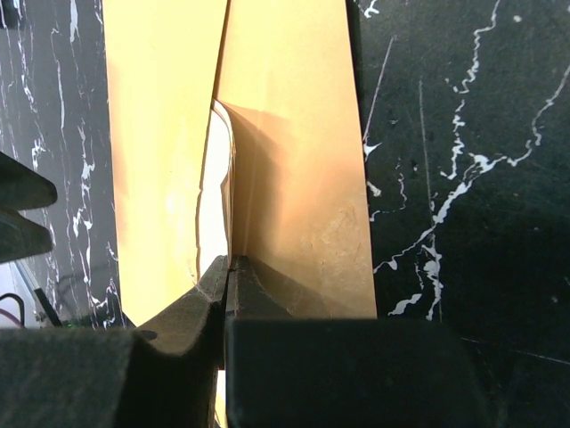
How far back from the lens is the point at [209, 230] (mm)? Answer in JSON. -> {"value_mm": 157}
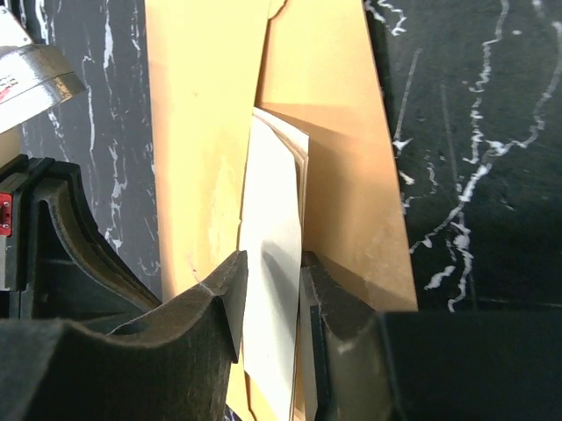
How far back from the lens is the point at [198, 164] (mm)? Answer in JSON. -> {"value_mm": 193}
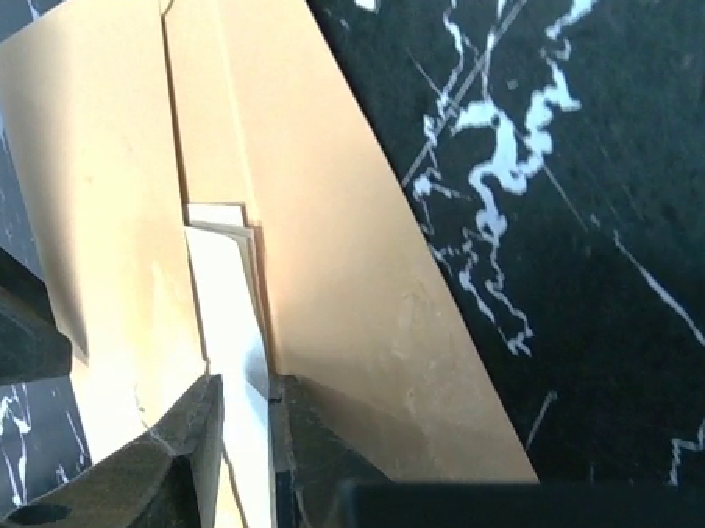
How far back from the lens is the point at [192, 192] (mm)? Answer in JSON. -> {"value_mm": 155}
